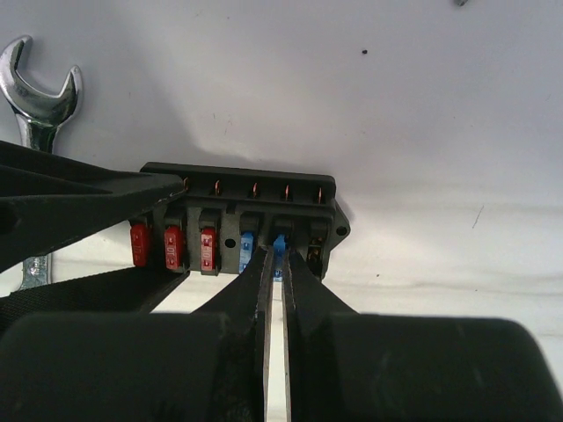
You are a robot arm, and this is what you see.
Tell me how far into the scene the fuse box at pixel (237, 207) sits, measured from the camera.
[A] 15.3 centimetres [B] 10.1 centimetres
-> A
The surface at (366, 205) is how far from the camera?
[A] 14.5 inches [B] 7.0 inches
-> B
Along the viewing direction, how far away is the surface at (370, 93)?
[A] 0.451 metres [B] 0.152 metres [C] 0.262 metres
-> B
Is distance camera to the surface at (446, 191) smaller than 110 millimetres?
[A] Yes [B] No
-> B
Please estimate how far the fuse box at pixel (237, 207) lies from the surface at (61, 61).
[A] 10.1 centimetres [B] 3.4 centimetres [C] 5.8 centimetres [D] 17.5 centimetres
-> A
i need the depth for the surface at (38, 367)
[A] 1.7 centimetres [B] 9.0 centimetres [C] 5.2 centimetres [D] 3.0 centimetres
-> D
